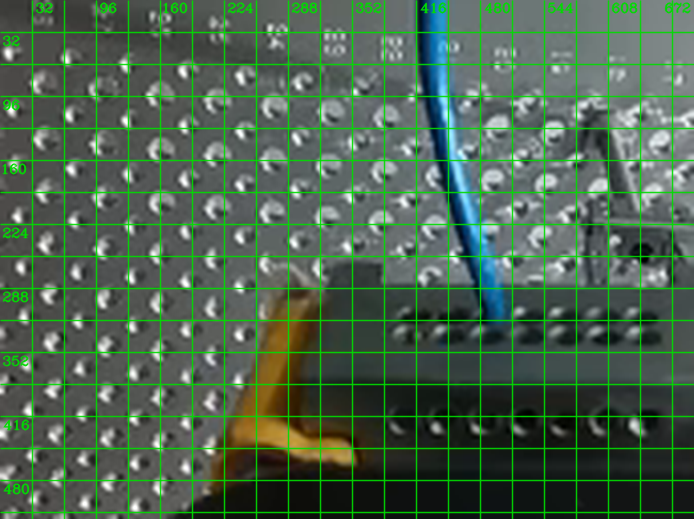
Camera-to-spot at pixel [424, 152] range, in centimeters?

46.6 cm

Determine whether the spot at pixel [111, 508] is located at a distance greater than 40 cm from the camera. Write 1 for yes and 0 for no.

1

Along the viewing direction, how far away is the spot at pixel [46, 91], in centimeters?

47.8 cm

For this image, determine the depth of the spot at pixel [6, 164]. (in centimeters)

49.1 cm

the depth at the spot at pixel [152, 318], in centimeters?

50.5 cm

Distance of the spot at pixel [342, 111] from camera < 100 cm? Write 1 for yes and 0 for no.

1

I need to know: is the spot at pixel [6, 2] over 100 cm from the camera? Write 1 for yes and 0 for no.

0

